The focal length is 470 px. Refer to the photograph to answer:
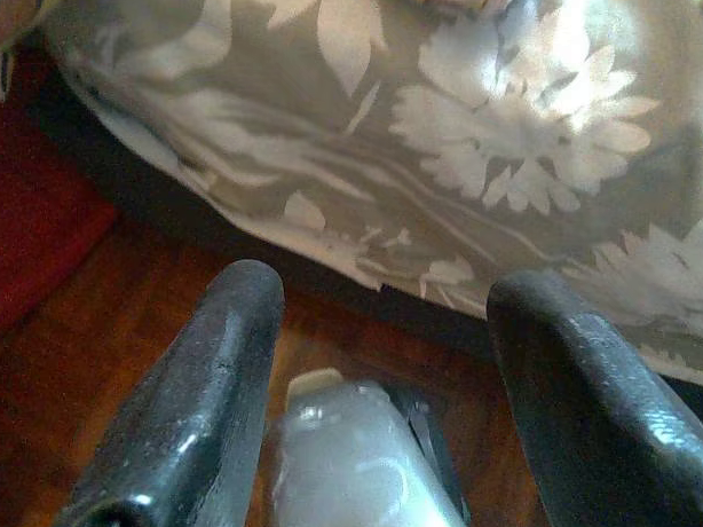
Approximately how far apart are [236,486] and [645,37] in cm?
22.2

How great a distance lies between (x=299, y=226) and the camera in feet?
1.209

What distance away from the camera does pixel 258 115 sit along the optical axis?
26.1 cm

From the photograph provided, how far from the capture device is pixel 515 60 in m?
0.196

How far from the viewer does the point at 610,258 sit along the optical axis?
9.50 inches

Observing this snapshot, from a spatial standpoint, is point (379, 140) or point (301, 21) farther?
point (379, 140)

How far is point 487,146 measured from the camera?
8.53 inches

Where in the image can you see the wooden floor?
[135, 335]

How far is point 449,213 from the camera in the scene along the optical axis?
27.7cm

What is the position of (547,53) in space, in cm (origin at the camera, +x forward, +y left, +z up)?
(19.4, -8.3, 8.9)

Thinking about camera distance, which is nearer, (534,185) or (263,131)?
(534,185)

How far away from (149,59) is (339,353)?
1.359 ft

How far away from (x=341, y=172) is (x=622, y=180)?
0.154m

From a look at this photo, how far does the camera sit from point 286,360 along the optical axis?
1.922 ft

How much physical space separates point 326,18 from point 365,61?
0.024 m

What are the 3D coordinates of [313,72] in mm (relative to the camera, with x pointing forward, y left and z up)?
(220, 18, 91)

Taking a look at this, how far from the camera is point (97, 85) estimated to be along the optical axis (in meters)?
0.299

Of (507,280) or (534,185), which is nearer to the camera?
(507,280)
